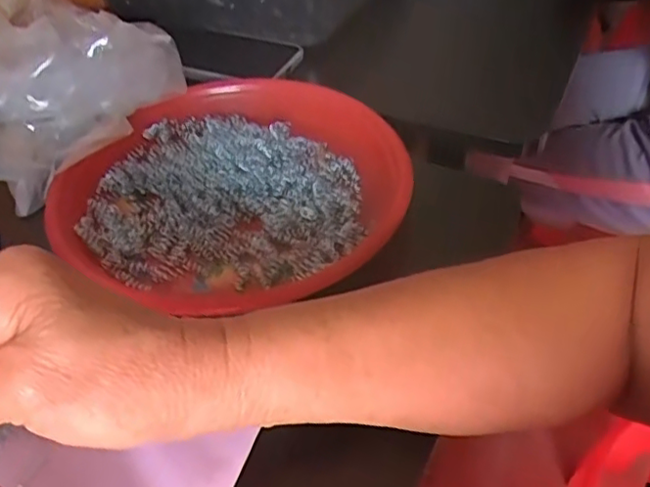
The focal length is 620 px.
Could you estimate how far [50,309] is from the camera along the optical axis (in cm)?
20.4

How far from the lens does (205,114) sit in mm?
499

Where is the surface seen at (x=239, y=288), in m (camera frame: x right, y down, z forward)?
(-0.052, 0.028, 0.376)

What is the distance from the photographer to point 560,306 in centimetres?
28.8

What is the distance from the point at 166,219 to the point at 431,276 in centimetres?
19.3

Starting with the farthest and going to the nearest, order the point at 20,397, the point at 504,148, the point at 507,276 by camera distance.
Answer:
1. the point at 504,148
2. the point at 507,276
3. the point at 20,397

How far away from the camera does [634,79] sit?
0.87 metres

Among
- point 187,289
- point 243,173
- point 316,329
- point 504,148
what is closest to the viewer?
point 316,329

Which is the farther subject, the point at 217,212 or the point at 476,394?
the point at 217,212

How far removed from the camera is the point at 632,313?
28.2 cm

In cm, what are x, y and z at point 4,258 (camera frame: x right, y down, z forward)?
(-10.7, 0.5, 20.6)

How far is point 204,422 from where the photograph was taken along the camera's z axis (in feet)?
0.75

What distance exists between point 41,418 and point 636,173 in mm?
775

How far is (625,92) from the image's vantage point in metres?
0.90

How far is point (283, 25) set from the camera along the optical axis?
0.56 meters

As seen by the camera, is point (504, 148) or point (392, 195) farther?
point (504, 148)

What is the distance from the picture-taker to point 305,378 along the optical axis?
246 mm

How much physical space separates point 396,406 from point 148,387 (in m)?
0.11

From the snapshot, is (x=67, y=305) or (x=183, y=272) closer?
(x=67, y=305)

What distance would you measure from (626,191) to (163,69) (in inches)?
23.91

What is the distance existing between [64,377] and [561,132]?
767 millimetres

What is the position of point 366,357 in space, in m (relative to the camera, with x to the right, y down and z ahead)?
(0.017, 0.048, 0.258)

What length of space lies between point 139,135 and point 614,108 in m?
0.74
